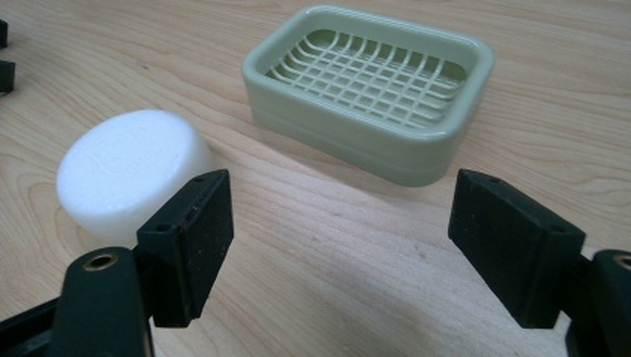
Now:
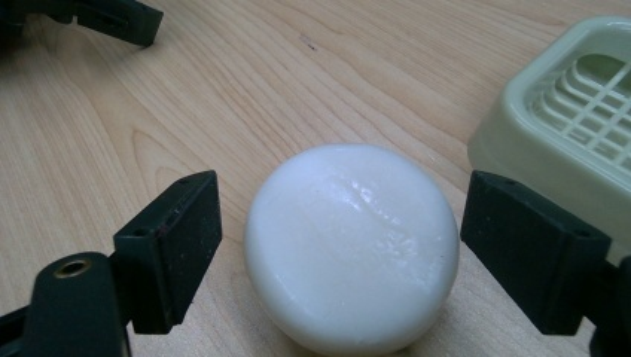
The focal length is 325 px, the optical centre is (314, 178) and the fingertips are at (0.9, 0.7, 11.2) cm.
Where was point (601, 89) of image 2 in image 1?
[324, 50]
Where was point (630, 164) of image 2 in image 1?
[333, 89]
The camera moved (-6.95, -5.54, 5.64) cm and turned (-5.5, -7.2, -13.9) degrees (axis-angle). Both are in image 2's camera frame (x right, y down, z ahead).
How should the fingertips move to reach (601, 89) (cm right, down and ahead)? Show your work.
Match in image 1: (324, 50)
Lens distortion: small
Without the rotation = (324, 50) rotated by (5.5, 7.2, 13.9) degrees = (403, 22)
Disparity in x = 403 - 601 = -198 px
Pixels from centre = 403 - 314 = 89 px
Depth = (focal length · move right - pixels from centre · move ahead) / disparity = (325 · (-6.95) - 89 · 5.64) / (-198) = (-2258.75 - 501.96) / (-198) = -2760.71 / (-198) = 13.9 cm
Right of the camera = (x - centre x) · depth / focal length = (601 - 314) · 13.9 / 325 = 12.3 cm
Down from the camera = (y - centre y) · depth / focal length = (89 - 178) · 13.9 / 325 = -3.8 cm
Offset = (right, down, depth) - fingertips = (12.3, -3.8, 13.9) - (0.9, 0.7, 11.2) = (11.4, -4.5, 2.7) cm
Would closing now pinch that exact spot? no
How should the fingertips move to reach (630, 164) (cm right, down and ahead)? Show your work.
Match in image 1: (333, 89)
Lens distortion: small
Without the rotation = (333, 89) rotated by (5.5, 7.2, 13.9) degrees = (401, 65)
Disparity in x = 401 - 630 = -229 px
Pixels from centre = 401 - 314 = 87 px
Depth = (focal length · move right - pixels from centre · move ahead) / disparity = (325 · (-6.95) - 87 · 5.64) / (-229) = (-2258.75 - 490.68) / (-229) = -2749.43 / (-229) = 12.0 cm
Right of the camera = (x - centre x) · depth / focal length = (630 - 314) · 12.0 / 325 = 11.7 cm
Down from the camera = (y - centre y) · depth / focal length = (164 - 178) · 12.0 / 325 = -0.5 cm
Offset = (right, down, depth) - fingertips = (11.7, -0.5, 12.0) - (0.9, 0.7, 11.2) = (10.8, -1.2, 0.8) cm
Would closing now pinch that exact spot? no
